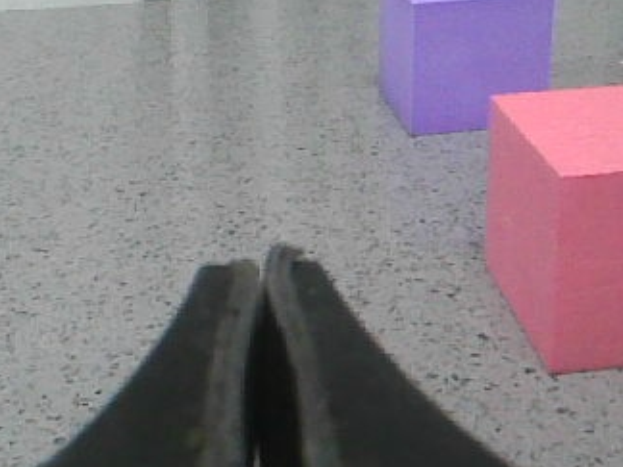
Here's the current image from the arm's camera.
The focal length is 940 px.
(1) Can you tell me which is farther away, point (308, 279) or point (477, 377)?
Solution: point (477, 377)
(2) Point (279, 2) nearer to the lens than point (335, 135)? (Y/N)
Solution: N
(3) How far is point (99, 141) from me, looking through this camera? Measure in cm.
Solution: 41.8
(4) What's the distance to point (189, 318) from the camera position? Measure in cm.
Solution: 10.2
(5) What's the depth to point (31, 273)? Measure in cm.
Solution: 31.8
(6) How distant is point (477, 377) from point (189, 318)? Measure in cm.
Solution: 17.5
